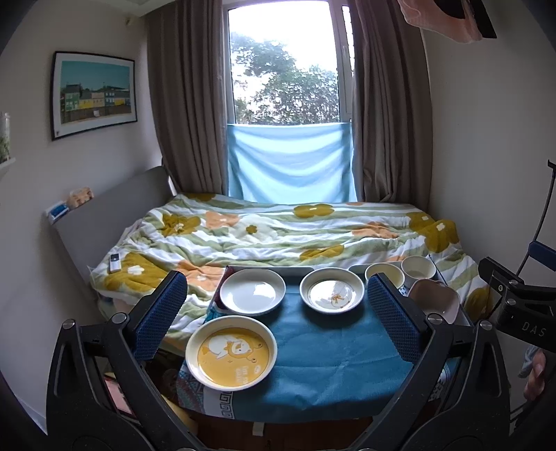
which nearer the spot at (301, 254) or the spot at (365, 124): The spot at (301, 254)
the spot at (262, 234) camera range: 1221 millimetres
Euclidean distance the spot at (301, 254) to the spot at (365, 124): 1057 millimetres
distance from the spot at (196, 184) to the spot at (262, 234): 831 millimetres
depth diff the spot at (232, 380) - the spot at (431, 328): 276 millimetres
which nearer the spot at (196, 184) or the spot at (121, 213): The spot at (121, 213)
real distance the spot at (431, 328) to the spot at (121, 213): 1418 millimetres
